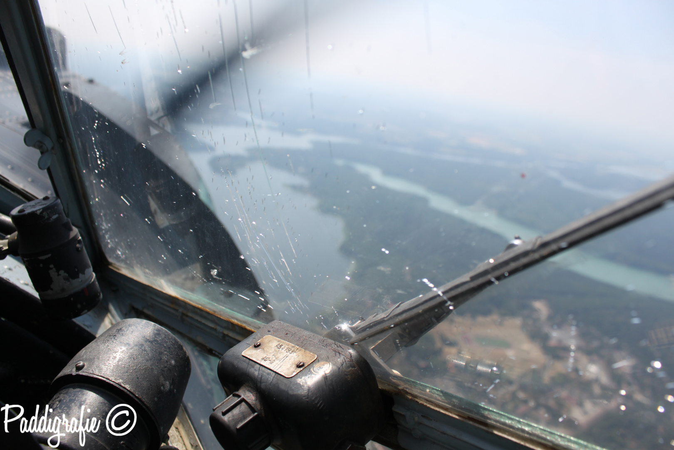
The distance between the lens and the black cylindrical device at [55, 258] is 36 cm.
The distance between the lens and the point at [217, 118] is 29 cm.
The distance between the lens and the metal data plate at [279, 356] is 26 cm.
The distance between the lens and the point at [619, 218] is 17 cm.
The distance between the lens and the point at [309, 371] is 24 cm.
The distance between the lens and the point at [202, 58] is 28 cm.
From the black cylindrical device at [55, 258] to the metal data plate at [279, 356] it is 23 cm.
